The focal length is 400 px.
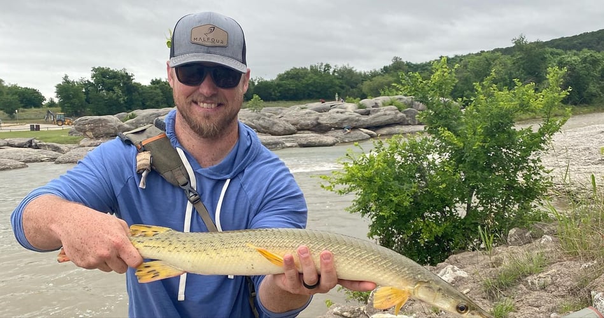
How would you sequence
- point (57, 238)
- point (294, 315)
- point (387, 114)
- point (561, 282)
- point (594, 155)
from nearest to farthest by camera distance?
1. point (57, 238)
2. point (294, 315)
3. point (561, 282)
4. point (594, 155)
5. point (387, 114)

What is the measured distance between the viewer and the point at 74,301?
7895 mm

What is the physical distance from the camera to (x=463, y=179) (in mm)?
6957

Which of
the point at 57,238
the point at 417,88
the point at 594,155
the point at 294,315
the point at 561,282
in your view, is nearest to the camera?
the point at 57,238

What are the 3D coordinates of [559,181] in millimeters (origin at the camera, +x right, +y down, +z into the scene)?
(5473, 480, 8539)

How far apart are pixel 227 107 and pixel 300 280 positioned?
133 cm

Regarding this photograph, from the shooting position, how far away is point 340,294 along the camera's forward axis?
714 cm

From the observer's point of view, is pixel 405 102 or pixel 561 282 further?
pixel 405 102

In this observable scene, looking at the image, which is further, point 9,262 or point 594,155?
point 594,155

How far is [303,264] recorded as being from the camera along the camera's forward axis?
2430 mm

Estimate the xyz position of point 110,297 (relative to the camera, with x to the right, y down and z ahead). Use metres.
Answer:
(-3.78, 2.73, 7.95)

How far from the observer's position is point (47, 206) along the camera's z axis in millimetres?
2213

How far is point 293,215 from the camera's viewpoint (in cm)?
291

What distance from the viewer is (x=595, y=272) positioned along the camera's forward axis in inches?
160

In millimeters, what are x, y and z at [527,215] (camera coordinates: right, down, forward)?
(3742, 943, 6660)

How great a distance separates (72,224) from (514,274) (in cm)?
473

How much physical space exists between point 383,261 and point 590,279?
280 centimetres

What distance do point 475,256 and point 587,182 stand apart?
2312 mm

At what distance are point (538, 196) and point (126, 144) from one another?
6.61m

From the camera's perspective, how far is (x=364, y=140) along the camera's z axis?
133 feet

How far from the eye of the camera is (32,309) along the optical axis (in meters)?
7.57

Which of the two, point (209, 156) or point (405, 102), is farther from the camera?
point (405, 102)

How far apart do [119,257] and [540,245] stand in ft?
18.4
